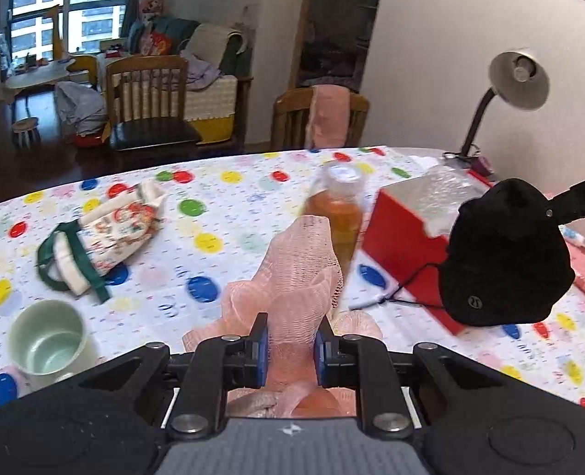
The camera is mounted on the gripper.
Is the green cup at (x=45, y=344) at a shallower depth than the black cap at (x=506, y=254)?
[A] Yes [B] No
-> [B] No
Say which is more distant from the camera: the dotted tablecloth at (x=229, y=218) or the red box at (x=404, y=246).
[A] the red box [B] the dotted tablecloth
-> [B] the dotted tablecloth
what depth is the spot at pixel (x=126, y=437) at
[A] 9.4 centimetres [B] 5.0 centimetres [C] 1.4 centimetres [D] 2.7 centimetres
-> [B] 5.0 centimetres
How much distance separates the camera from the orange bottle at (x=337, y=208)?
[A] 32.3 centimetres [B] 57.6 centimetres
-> [A] 32.3 centimetres
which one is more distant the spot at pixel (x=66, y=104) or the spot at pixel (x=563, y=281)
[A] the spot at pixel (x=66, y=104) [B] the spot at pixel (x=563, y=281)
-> [A] the spot at pixel (x=66, y=104)
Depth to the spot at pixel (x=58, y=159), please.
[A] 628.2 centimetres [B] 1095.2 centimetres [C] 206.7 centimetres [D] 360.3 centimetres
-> [C] 206.7 centimetres
